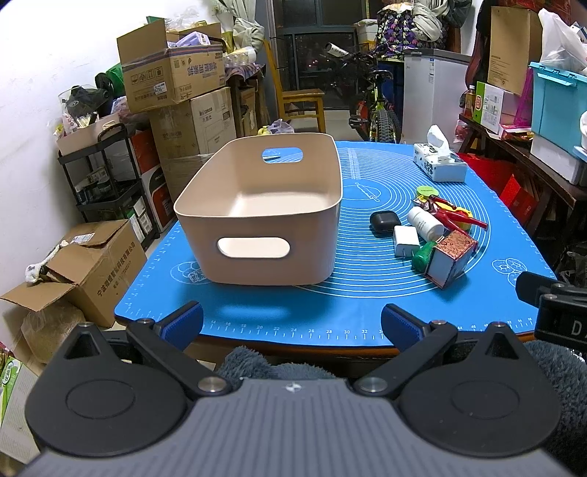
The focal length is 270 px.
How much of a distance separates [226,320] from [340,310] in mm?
138

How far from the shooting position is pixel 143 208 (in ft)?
3.839

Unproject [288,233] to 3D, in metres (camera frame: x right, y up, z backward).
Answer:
(-0.008, 0.008, -0.285)

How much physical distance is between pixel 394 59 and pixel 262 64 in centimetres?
104.7

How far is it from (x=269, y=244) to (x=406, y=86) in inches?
80.33

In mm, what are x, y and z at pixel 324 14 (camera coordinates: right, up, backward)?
(334, 2645, -2390)

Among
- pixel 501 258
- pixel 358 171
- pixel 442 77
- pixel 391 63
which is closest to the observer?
pixel 501 258

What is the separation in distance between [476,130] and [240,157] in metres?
1.288

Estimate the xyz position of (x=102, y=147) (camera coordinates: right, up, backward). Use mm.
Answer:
(-754, 362, -823)

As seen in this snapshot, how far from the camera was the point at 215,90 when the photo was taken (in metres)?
1.151

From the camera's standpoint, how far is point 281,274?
1.083 ft

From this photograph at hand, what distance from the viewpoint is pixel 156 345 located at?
74 millimetres

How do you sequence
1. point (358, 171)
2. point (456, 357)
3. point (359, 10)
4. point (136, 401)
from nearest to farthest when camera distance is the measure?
point (136, 401), point (456, 357), point (358, 171), point (359, 10)

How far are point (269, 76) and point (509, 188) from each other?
1.894 metres

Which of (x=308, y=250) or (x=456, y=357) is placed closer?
(x=456, y=357)

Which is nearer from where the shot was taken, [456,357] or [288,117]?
[456,357]

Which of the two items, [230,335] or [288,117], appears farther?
[288,117]

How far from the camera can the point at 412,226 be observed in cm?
41.7

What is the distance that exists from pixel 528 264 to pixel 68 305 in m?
1.278

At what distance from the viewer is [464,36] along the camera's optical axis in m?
1.469

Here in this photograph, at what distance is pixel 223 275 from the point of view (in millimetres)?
341

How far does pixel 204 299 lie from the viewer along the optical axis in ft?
1.128

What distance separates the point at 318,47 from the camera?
266.5 centimetres
